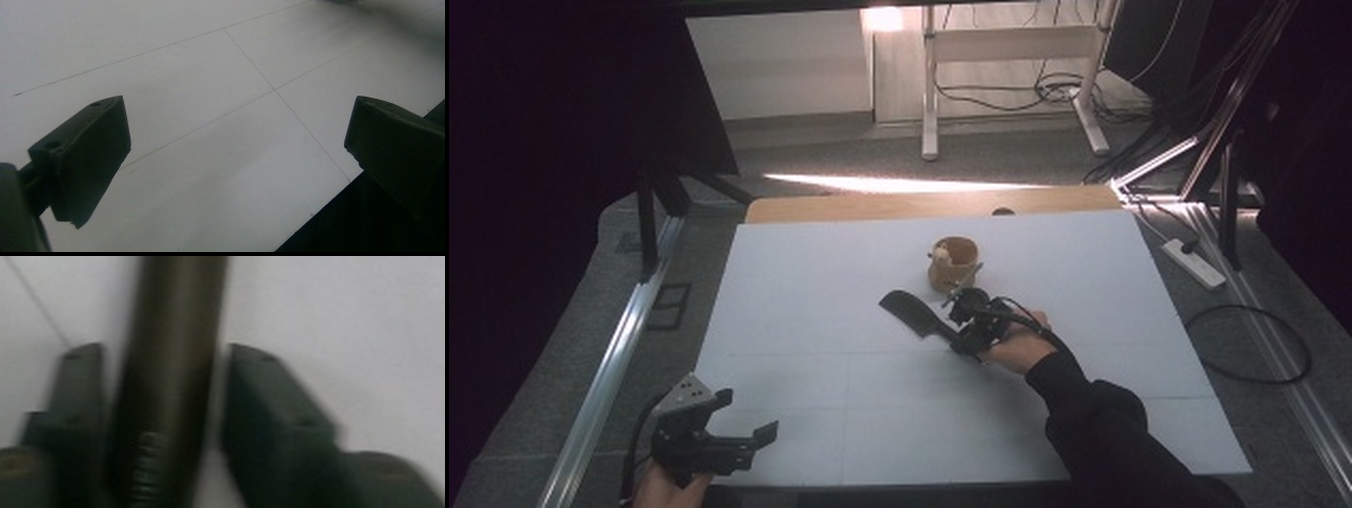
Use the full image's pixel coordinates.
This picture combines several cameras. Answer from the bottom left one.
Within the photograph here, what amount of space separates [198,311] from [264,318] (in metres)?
0.029

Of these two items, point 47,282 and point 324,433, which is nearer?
point 324,433

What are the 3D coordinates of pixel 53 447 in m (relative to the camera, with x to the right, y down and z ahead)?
(-0.024, 0.009, 0.068)

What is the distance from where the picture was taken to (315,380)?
118 mm

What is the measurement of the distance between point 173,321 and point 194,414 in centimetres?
1.7

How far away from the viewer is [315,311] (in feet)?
0.389

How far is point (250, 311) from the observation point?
0.380 ft

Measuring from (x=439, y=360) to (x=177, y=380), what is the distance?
0.066 meters

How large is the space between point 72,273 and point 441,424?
89 mm

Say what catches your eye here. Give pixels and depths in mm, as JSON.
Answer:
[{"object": "handle", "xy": [175, 318], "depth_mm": 90}]

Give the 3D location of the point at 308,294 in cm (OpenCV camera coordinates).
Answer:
(1.9, -2.0, 11.8)

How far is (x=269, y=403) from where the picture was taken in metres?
0.079

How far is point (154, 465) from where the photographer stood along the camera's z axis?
0.284 ft

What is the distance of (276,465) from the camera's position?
0.075 metres

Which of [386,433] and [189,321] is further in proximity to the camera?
[386,433]

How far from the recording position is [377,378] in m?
0.121

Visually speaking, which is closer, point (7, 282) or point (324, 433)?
point (324, 433)

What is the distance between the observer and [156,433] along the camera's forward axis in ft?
0.286
